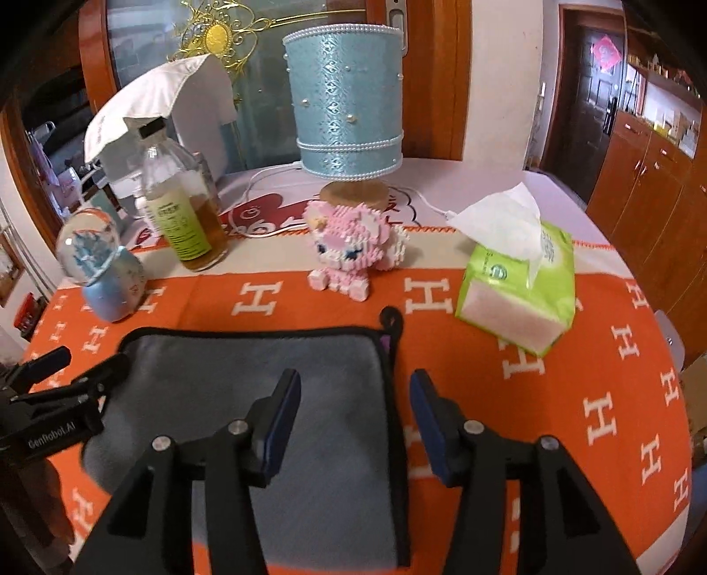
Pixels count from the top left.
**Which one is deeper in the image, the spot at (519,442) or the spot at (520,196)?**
the spot at (520,196)

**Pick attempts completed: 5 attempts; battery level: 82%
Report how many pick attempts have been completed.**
5 attempts

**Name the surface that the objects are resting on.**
A table with an orange patterned cloth

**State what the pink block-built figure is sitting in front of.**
The pink figure is in front of the light blue lamp.

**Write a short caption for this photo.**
A black gripper reaches over a grey mat on a table decorated with a blue lamp and a pink figurine.

